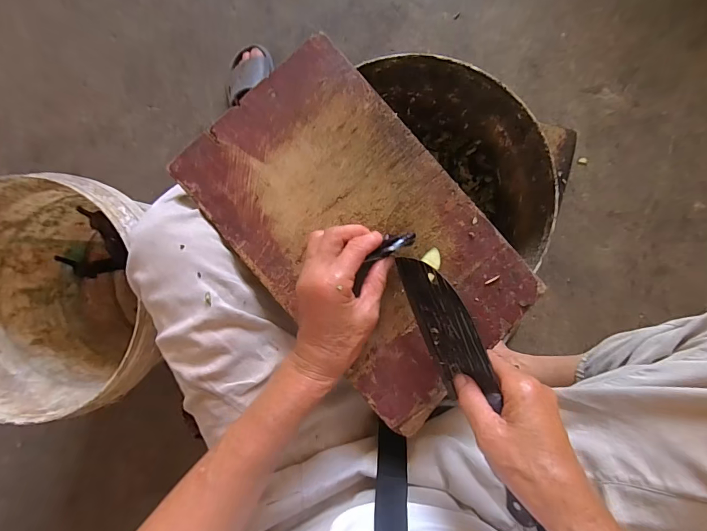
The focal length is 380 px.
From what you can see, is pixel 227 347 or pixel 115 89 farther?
pixel 115 89

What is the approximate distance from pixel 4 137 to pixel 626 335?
3.660ft

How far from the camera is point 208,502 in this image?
0.955 ft

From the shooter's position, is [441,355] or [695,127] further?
[695,127]

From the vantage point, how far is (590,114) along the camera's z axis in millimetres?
675

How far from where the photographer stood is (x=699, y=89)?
649mm

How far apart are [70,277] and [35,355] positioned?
139mm

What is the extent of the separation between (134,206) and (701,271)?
3.152 ft

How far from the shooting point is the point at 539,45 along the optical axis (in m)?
0.678

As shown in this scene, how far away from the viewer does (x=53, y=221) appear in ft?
1.917

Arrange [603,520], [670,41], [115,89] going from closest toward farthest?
1. [603,520]
2. [670,41]
3. [115,89]

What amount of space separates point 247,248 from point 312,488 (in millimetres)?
245

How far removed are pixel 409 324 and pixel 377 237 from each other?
10.0 centimetres

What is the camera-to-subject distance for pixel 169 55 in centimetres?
77.0

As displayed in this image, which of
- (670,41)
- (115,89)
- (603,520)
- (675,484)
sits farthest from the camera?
(115,89)

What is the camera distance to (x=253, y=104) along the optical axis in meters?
0.386

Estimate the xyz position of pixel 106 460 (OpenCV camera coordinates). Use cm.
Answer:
(-49.8, 39.1, 81.6)

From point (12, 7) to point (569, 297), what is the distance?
1.251 meters

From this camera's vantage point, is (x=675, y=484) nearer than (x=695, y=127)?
Yes

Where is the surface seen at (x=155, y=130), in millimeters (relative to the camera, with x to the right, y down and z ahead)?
(-400, -278, 782)

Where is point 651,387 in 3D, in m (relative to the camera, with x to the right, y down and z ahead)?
(0.279, 0.113, 0.341)

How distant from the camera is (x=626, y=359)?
0.408 meters

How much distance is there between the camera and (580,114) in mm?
677
